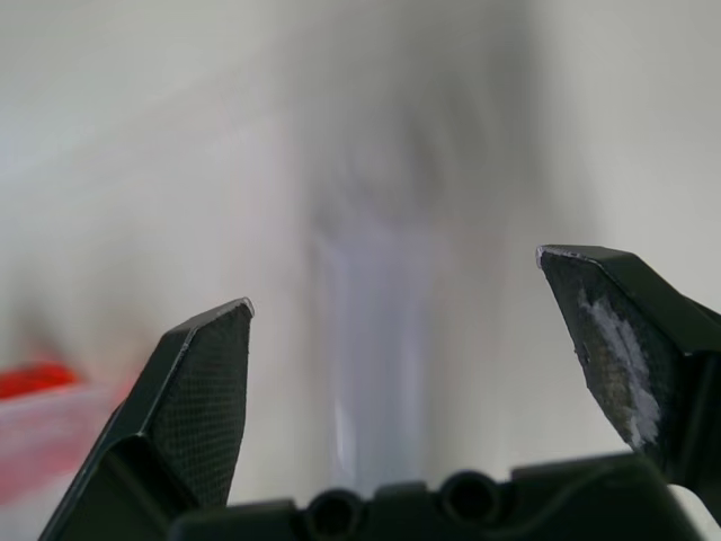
[request] From where the camera sits, does pixel [197, 502] lie nearer than pixel [551, 267]?
(A) No (B) Yes
[reply] (B) Yes
[request] Who is nearer to the camera, pixel [238, 449] or pixel [693, 365]?
(A) pixel [238, 449] (B) pixel [693, 365]
[reply] (B) pixel [693, 365]
[request] Distance from pixel [693, 365] to pixel [196, 413]?
(A) 2.8 inches (B) 9.5 inches (C) 5.2 inches
[reply] (A) 2.8 inches
[request] How far off is pixel [227, 352] from whoever took this picture?
(A) 7.2 inches (B) 3.5 inches
[reply] (B) 3.5 inches
[request] What's the camera's distance to pixel [220, 502]?
(A) 4.7 inches (B) 2.8 inches
[reply] (B) 2.8 inches
